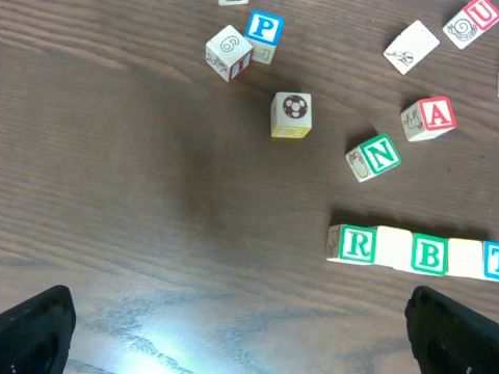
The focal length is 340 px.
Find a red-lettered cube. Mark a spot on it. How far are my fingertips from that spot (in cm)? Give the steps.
Where the fingertips would meet: pixel (233, 306), depth ≈ 9.5 cm
Red-lettered cube: pixel (427, 118), depth ≈ 29.3 cm
Forward = object depth - fingertip depth = 29.3 - 9.5 = 19.8 cm
Right of the fingertips ≈ 16.7 cm
Down from the fingertips ≈ -9.4 cm
Straight-line distance = √(forward² + right² + down²) = √(19.8² + 16.7² + (-9.4)²) = 27.6 cm
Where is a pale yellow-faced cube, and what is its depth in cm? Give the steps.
Position in the image: (291, 104)
Edges: (291, 92), (291, 137)
Apparent size = 137 - 92 = 45 px
Physical size ≈ 3.8 cm
Depth = focal length × physical size / apparent size = 340 × 3.8 / 45 = 28.7 cm
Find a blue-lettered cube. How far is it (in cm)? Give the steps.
Position in the image: (266, 24)
Edges: (245, 31), (278, 42)
Apparent size = √((278 - 245)² + (42 - 31)²) = 35 px
Physical size ≈ 3.0 cm
Depth = focal length × physical size / apparent size = 340 × 3.0 / 35 = 29.1 cm
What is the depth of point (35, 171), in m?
0.285
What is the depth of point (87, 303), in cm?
26.9
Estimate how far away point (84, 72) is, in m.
0.306
